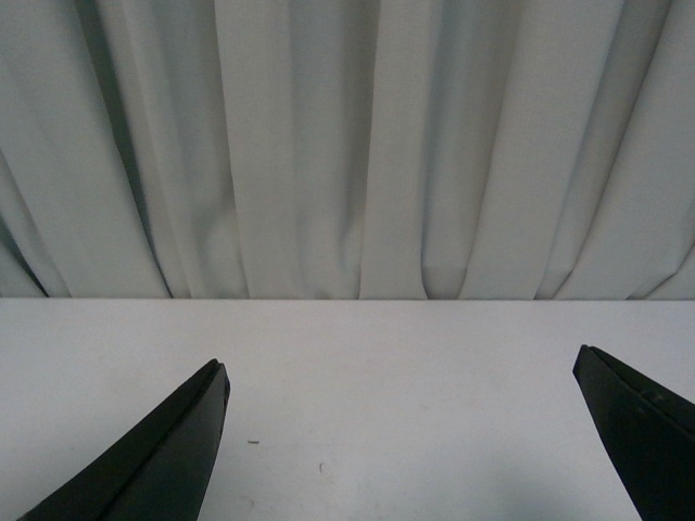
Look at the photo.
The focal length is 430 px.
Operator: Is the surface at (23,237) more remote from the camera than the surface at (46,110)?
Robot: Yes
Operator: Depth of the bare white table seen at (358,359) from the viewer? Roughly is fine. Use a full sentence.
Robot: From the viewpoint of this photo, the bare white table seen at (358,359) is 48 centimetres away.
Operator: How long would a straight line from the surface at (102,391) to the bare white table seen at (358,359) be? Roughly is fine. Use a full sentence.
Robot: The straight-line distance between the surface at (102,391) and the bare white table seen at (358,359) is 27 centimetres.
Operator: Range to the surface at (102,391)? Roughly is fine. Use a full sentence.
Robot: Looking through the camera, the surface at (102,391) is about 44 centimetres away.
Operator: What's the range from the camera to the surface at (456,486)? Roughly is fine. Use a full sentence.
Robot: As far as I can tell, the surface at (456,486) is 35 centimetres from the camera.
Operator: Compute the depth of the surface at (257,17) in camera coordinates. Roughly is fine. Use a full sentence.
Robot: As far as I can tell, the surface at (257,17) is 35 centimetres from the camera.
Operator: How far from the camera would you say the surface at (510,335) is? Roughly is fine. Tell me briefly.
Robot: The surface at (510,335) is at a depth of 51 centimetres.
